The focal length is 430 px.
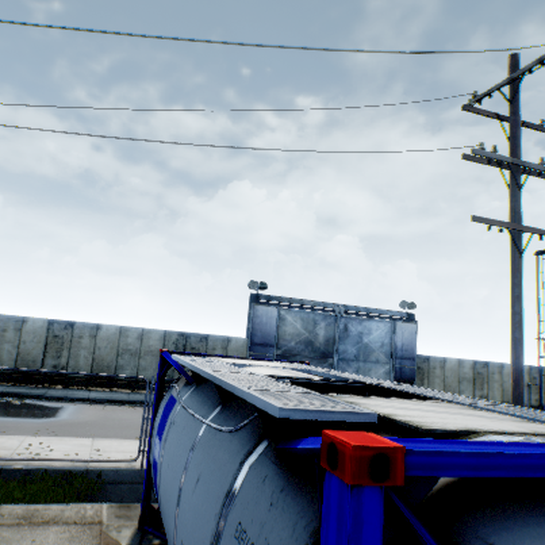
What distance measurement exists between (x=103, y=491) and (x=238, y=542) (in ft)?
29.2

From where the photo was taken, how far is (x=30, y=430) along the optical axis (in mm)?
13500

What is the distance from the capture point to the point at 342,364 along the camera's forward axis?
27.6m

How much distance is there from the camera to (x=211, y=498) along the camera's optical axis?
11.5 ft

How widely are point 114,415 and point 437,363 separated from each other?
2186 cm

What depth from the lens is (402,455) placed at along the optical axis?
5.27 feet

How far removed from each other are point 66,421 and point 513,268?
14911mm

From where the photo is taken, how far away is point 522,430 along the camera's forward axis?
2720 mm

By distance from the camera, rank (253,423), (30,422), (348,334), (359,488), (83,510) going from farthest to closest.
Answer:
(348,334) → (30,422) → (83,510) → (253,423) → (359,488)

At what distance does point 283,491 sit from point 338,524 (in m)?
1.17

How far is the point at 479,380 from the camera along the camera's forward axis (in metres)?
31.3

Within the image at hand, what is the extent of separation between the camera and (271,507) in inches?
104

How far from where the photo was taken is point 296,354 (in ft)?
87.4

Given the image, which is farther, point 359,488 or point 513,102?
point 513,102

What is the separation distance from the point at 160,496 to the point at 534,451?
206 inches

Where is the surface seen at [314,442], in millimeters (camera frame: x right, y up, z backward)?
(184, -793, -2033)

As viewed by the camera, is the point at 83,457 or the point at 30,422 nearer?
the point at 83,457

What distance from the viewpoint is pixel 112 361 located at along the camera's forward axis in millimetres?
22882

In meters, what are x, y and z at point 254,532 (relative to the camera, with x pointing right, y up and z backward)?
(-0.12, -1.58, -2.65)

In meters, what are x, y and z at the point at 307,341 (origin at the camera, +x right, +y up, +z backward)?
(2.04, -4.30, -26.90)

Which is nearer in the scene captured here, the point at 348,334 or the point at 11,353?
the point at 11,353

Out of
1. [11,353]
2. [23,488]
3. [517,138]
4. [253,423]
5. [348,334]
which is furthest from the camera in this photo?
[348,334]

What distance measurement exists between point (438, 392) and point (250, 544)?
3.00 meters
